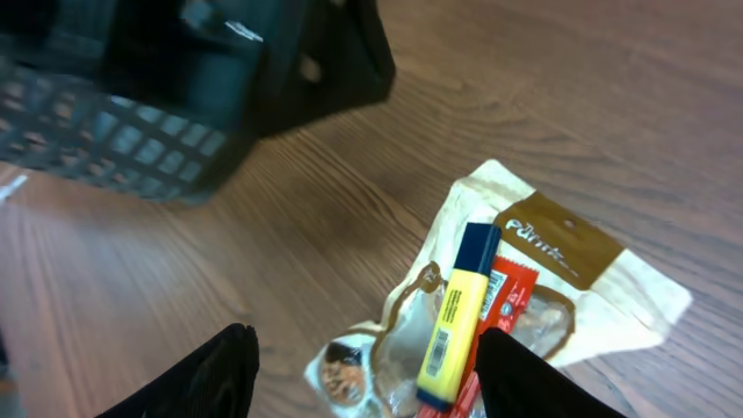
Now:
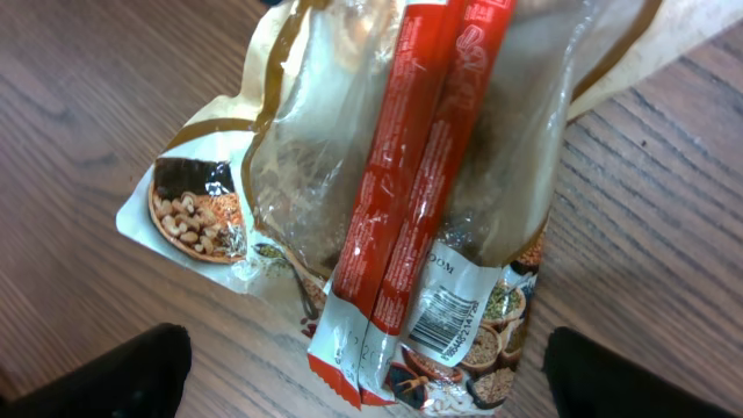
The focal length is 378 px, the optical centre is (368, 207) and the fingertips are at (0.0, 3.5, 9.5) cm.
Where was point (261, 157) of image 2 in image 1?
[381, 352]
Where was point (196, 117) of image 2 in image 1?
[353, 326]
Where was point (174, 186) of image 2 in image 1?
[333, 359]
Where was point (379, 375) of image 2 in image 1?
out of view
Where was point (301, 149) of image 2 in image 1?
[403, 355]
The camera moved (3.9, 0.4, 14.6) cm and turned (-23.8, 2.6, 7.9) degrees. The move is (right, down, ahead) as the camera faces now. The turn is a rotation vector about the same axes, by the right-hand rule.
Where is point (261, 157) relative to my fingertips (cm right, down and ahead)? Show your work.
In image 1: (381, 352)
Lens distortion: small
With the camera's turn undone = (381, 352) rotated by (23.8, -2.6, -7.9) degrees = (371, 187)
Shift in x = 371 - 261 = 110 px
Pixels from centre = 371 - 368 = 3 px
Depth = (focal length · move right - pixels from centre · move ahead) / shift = (378 · 3.9 - 3 · 14.6) / 110 = (1474.2 - 43.8) / 110 = 1430.4 / 110 = 13.0 cm
Right of the camera = (x - centre x) · depth / focal length = (261 - 368) · 13.0 / 378 = -3.7 cm
Down from the camera = (y - centre y) · depth / focal length = (157 - 207) · 13.0 / 378 = -1.7 cm
From the fingertips = (right, down, depth) - fingertips = (-3.7, -1.7, 13.0) - (0.0, 3.5, 9.5) = (-3.7, -5.2, 3.5) cm
Would the fingertips close on that exact spot? no
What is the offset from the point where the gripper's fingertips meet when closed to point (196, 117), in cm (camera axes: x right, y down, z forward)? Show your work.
In image 1: (353, 326)
Lens distortion: small
With the camera's turn undone = (353, 326) rotated by (23.8, -2.6, -7.9) degrees = (342, 168)
Shift in x = 342 - 196 = 146 px
Pixels from centre = 342 - 368 = -26 px
Depth = (focal length · move right - pixels from centre · move ahead) / shift = (378 · 3.9 - (-26) · 14.6) / 146 = (1474.2 - (-379.6)) / 146 = 1853.8 / 146 = 12.7 cm
Right of the camera = (x - centre x) · depth / focal length = (196 - 368) · 12.7 / 378 = -5.8 cm
Down from the camera = (y - centre y) · depth / focal length = (117 - 207) · 12.7 / 378 = -3.0 cm
From the fingertips = (right, down, depth) - fingertips = (-5.8, -3.0, 12.7) - (0.0, 3.5, 9.5) = (-5.8, -6.5, 3.2) cm
Would the fingertips close on that exact spot? no
